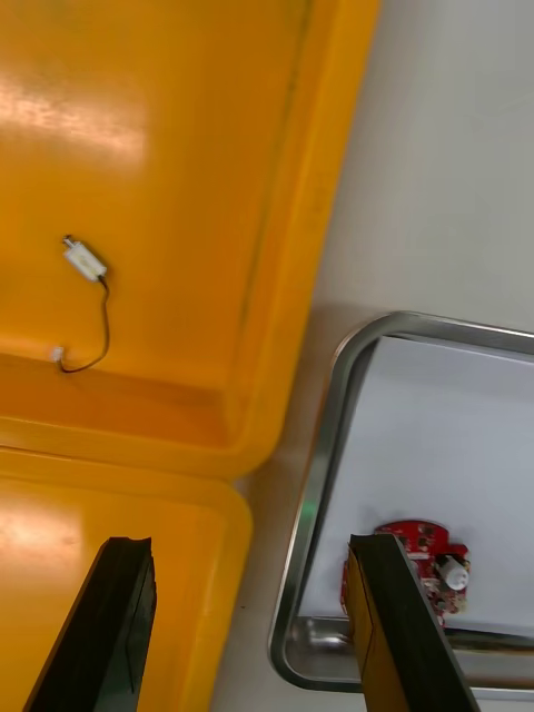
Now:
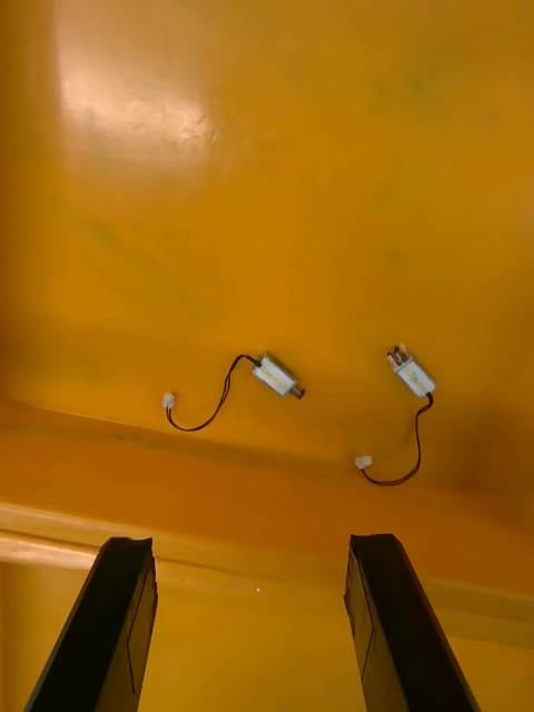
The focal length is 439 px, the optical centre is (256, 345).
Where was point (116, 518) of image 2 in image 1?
out of view
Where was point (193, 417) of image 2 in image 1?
out of view
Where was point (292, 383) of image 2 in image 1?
out of view
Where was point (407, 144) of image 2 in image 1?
[48, 46]
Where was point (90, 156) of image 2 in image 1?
out of view
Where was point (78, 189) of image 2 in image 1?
out of view
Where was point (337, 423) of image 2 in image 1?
[30, 314]
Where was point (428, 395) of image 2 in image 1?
[100, 278]
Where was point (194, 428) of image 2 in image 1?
out of view
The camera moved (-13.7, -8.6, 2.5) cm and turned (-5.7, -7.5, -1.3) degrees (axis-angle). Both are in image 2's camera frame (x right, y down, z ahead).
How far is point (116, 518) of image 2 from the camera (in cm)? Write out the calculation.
Same point in image 1: out of view, so can't triangulate
Depth ≈ 18.1 cm
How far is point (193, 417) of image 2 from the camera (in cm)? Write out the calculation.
Same point in image 1: out of view, so can't triangulate
Depth ≈ 23.3 cm
